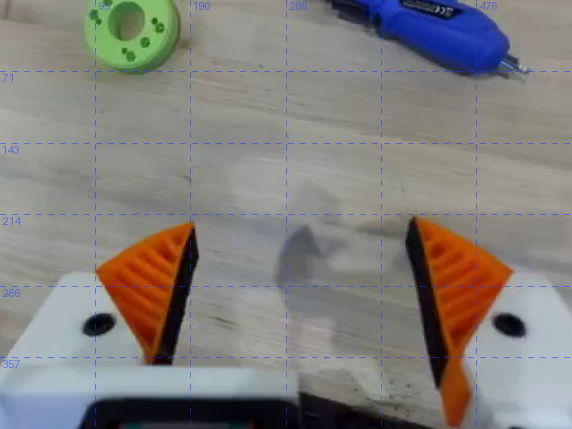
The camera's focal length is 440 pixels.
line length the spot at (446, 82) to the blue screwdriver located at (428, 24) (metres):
0.058
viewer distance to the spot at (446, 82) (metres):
0.386
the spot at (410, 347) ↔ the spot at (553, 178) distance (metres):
0.192
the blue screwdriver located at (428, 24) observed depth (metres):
0.351
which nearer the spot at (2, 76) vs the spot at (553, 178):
spot at (553, 178)
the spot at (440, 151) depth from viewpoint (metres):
0.386
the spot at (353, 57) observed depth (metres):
0.399
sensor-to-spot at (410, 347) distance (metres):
0.388
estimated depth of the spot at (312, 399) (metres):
0.393
